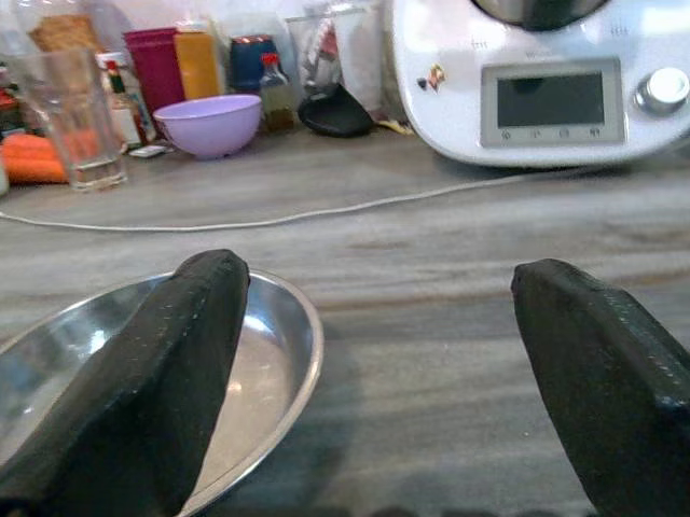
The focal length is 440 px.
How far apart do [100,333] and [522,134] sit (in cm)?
36.0

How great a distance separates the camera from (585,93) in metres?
0.38

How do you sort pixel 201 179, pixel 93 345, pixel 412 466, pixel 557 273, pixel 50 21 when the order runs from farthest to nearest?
pixel 50 21 → pixel 201 179 → pixel 93 345 → pixel 412 466 → pixel 557 273

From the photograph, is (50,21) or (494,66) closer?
(494,66)

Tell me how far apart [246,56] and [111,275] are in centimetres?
42.8

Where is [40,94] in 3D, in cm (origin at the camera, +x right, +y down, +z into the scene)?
(-31.1, -16.1, 44.3)

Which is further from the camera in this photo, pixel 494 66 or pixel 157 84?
pixel 157 84

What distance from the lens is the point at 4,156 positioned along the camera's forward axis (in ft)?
1.71

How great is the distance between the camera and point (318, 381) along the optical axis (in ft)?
0.66

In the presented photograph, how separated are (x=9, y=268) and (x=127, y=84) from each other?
384 millimetres

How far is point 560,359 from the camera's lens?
82mm

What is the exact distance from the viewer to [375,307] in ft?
0.82

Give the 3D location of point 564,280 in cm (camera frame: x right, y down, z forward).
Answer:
(4.3, 0.6, 8.5)

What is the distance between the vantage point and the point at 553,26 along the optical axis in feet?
1.32

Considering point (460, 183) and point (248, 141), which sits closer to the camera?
point (460, 183)

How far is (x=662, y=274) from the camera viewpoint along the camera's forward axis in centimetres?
25.0

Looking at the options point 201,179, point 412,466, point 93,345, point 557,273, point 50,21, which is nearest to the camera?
point 557,273

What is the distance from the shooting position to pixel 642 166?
1.297ft

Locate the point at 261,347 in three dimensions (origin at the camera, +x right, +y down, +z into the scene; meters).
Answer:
(-0.040, 0.045, 0.206)

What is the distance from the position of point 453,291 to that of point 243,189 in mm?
275

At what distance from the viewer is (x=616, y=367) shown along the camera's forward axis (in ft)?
0.21

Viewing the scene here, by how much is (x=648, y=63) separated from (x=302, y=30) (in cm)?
43.6

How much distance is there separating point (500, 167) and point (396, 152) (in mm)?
129
